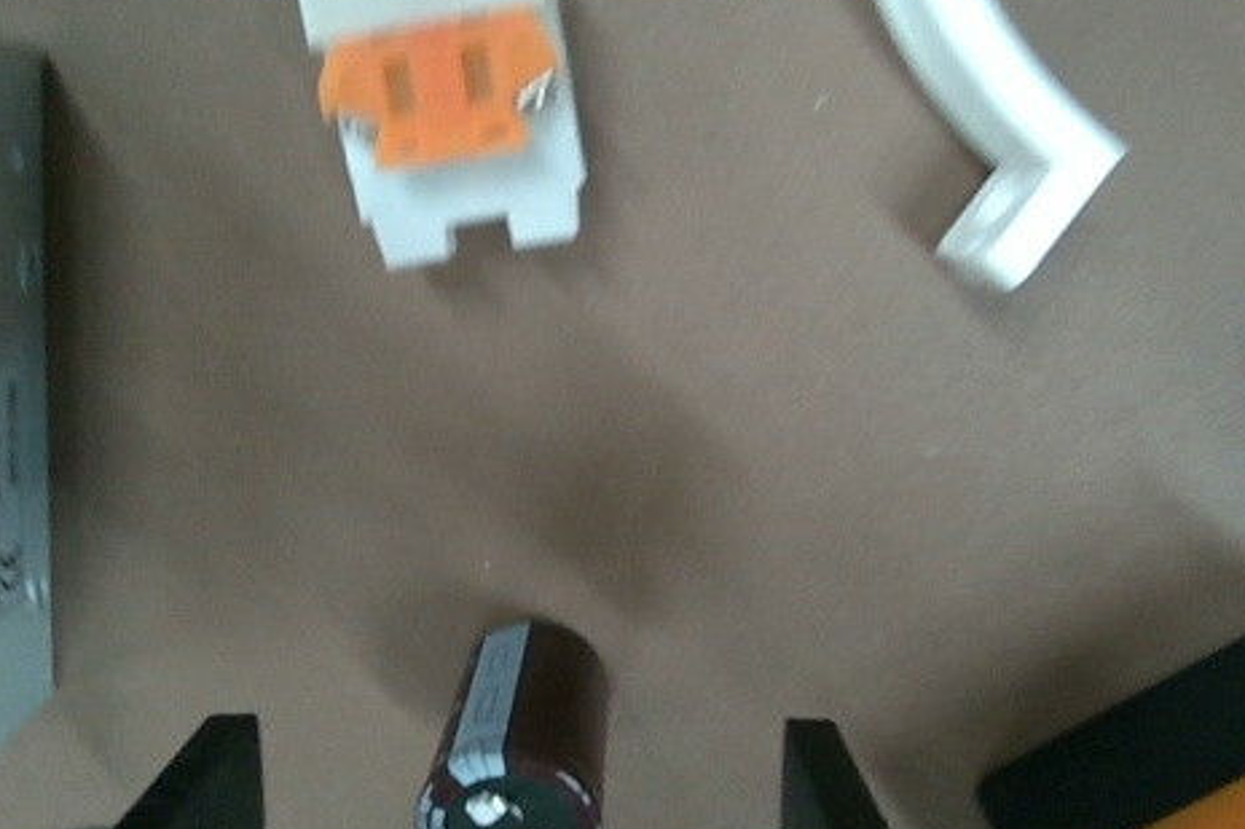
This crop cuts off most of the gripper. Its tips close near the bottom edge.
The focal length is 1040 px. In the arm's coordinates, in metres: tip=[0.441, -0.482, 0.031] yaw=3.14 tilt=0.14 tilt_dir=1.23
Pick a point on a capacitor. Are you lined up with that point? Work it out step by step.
Capacitor: at (513, 760)
Going straight down, the gripper lands at: (520, 793)
Error right in the picture ~ 0.000 m
Error up in the picture ~ 0.008 m
Picture right, in the arm's axes = (cos(yaw), sin(yaw)) = (cos(3.14), sin(3.14)) = (-1.000, 0.002)
Picture up, in the arm's axes = (-sin(yaw), cos(yaw)) = (-0.002, -1.000)
Move = error right * picture right + error up * picture up = 0.000 * (-1.000, 0.002) + 0.008 * (-0.002, -1.000) = (0.000, -0.008) m
New position = tip + move = (0.441, -0.482) + (0.000, -0.008) = (0.441, -0.490) m
Length of the move = sqrt(0.000**2 + (-0.008)**2) = 0.008 m
Lined up (within 0.02 m)? 0.008 < 0.02, so yes
